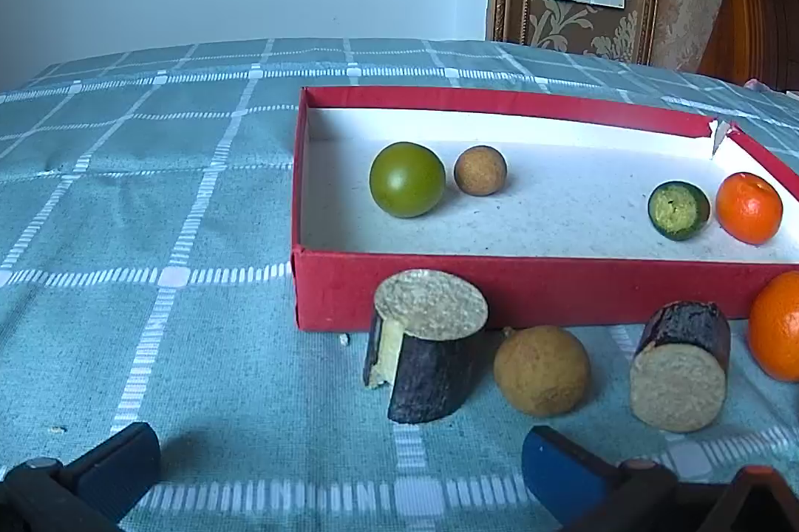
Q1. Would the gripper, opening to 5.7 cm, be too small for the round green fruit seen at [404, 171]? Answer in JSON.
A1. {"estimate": false}

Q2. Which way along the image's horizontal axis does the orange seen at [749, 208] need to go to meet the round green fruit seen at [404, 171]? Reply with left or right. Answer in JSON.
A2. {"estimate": "left"}

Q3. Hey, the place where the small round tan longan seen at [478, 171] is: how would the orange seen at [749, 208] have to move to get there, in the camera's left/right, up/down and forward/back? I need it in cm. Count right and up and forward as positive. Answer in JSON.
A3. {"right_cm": -15.7, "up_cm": 1.3, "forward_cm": 2.0}

